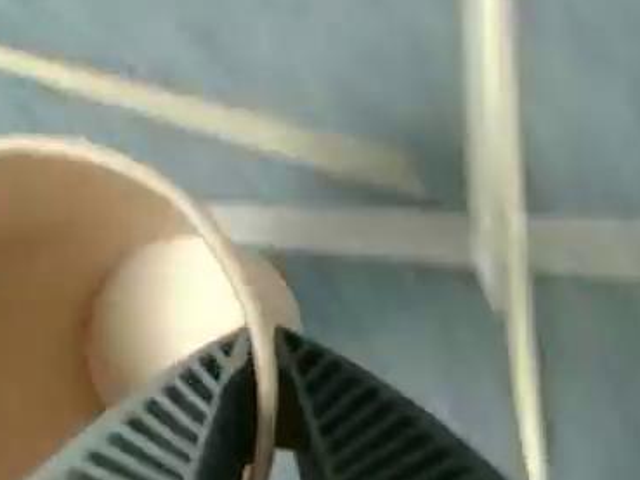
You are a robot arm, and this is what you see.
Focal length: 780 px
[INFO] sensor-to-point [285, 390] distance: 11.9 centimeters
[INFO] sensor-to-point [417, 181] distance: 25.3 centimeters
[INFO] sensor-to-point [215, 94] distance: 26.2 centimeters
[INFO] sensor-to-point [21, 0] distance: 27.4 centimeters
[INFO] sensor-to-point [457, 324] distance: 24.9 centimeters
[INFO] sensor-to-point [344, 328] distance: 25.4 centimeters
[INFO] distance camera to point [130, 451]: 9.9 centimeters
